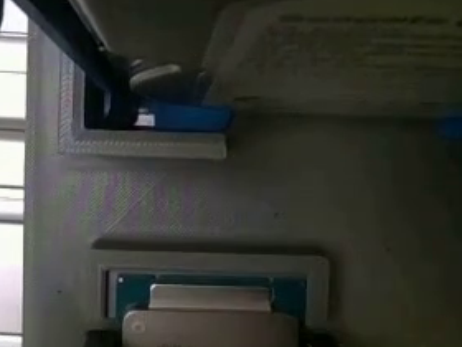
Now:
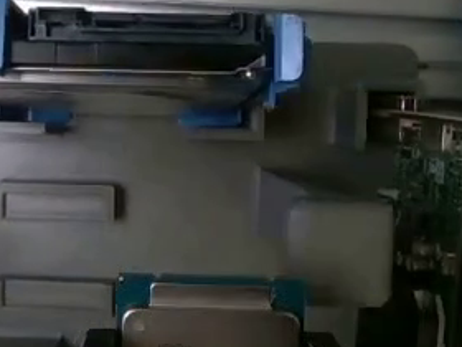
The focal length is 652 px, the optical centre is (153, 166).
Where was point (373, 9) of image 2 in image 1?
out of view
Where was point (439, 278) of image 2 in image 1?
out of view
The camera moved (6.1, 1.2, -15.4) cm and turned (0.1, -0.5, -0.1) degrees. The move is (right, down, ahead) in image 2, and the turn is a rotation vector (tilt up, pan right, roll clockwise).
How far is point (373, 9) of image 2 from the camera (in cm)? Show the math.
Same point in image 1: out of view, so can't triangulate
Depth: about 31.4 cm
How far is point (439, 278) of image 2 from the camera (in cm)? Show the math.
Same point in image 1: out of view, so can't triangulate
Depth: about 24.4 cm
